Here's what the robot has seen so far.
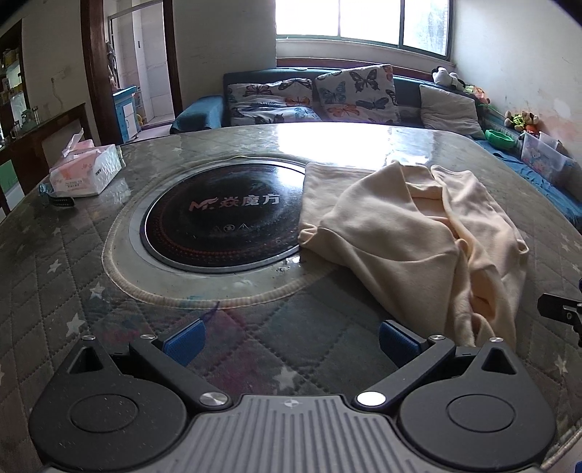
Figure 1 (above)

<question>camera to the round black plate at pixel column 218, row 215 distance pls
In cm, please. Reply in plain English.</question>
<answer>Roughly 30.4 centimetres from the viewpoint.</answer>
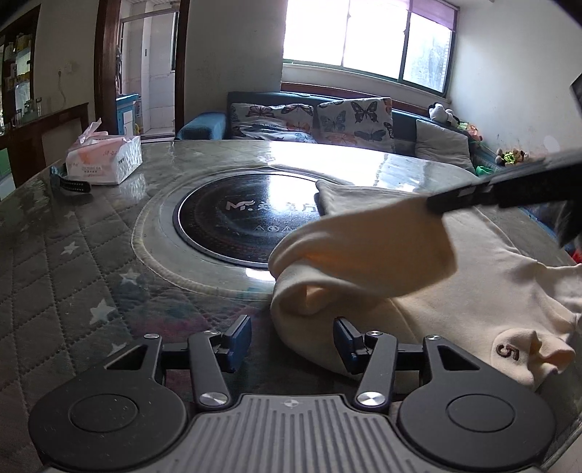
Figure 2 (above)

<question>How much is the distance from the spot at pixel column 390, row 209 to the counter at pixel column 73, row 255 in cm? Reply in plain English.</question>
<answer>Looks like 29.7 centimetres.</answer>
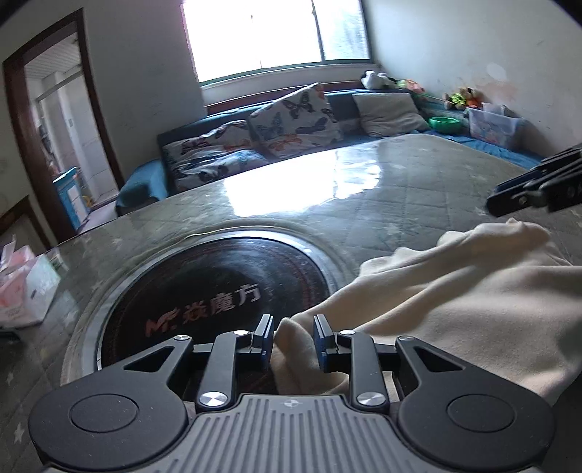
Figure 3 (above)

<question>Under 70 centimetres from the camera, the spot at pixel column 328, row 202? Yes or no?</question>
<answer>yes</answer>
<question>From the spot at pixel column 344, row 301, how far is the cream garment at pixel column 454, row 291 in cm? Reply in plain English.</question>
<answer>7.6 centimetres or so.</answer>
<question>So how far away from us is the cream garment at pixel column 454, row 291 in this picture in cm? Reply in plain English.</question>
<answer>It's roughly 15.6 centimetres from the lens.</answer>
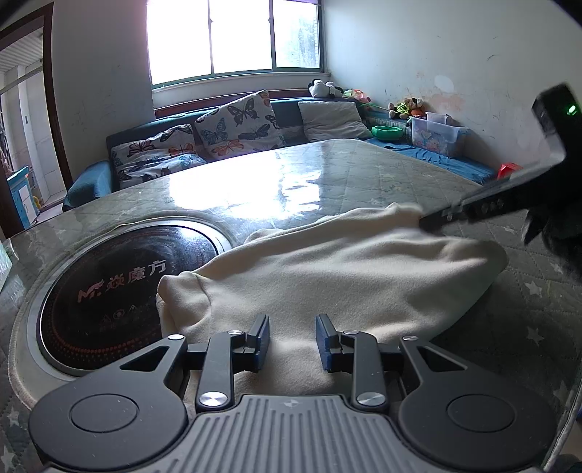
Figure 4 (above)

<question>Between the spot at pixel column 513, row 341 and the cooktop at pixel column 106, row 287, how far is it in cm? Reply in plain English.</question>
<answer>~38.4 centimetres</answer>
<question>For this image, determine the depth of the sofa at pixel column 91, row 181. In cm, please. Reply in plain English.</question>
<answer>The sofa at pixel column 91, row 181 sits about 105.6 centimetres away.</answer>
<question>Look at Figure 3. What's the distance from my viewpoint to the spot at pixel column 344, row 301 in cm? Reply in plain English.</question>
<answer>Depth: 16.8 centimetres.</answer>
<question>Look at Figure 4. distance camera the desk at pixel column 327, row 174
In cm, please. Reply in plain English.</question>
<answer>Depth: 45.1 centimetres.</answer>
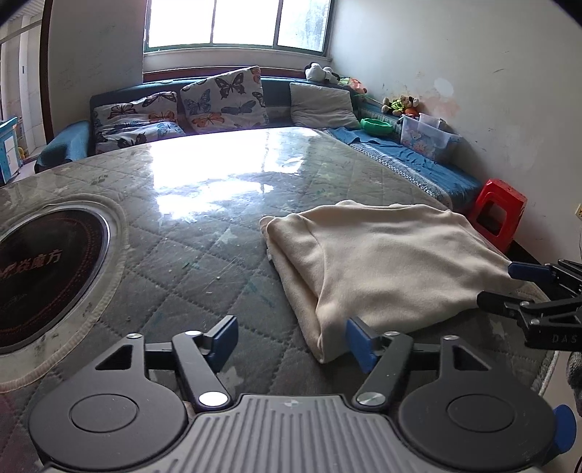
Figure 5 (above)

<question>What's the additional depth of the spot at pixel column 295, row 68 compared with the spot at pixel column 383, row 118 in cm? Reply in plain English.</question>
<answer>44.6 centimetres behind.</answer>
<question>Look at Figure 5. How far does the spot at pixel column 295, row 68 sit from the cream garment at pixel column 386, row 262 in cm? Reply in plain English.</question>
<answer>Approximately 304.1 centimetres.</answer>
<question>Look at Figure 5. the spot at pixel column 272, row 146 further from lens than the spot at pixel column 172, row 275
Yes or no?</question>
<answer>yes</answer>
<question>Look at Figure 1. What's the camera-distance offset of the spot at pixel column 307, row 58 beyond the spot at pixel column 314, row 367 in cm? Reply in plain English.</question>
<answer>by 174.0 centimetres</answer>
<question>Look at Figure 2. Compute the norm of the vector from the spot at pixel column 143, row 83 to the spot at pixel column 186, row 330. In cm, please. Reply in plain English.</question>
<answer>Around 451.8 centimetres.</answer>
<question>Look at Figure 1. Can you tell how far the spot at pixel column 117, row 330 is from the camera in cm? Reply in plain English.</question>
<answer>18.1 centimetres.</answer>
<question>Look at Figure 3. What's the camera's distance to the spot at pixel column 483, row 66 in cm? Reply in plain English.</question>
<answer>That's 133.7 centimetres.</answer>
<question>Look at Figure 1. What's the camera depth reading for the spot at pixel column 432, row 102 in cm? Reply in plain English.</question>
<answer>It's 174.0 centimetres away.</answer>
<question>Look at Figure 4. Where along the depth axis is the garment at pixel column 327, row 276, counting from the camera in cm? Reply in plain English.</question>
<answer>It's roughly 19.2 centimetres from the lens.</answer>
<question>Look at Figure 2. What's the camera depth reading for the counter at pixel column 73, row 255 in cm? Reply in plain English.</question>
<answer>Roughly 21.2 centimetres.</answer>
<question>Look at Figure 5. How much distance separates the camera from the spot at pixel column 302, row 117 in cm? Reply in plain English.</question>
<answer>Around 196.6 centimetres.</answer>
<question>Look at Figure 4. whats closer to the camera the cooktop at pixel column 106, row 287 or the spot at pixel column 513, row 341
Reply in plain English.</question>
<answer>I'd say the spot at pixel column 513, row 341.</answer>
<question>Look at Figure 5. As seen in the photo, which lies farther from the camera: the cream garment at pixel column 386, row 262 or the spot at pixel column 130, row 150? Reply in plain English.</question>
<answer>The spot at pixel column 130, row 150 lies farther out.</answer>
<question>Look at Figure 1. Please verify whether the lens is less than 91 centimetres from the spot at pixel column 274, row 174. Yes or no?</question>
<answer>yes</answer>
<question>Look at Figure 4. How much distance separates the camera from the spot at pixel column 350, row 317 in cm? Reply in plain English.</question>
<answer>Somewhere near 15.8 centimetres.</answer>
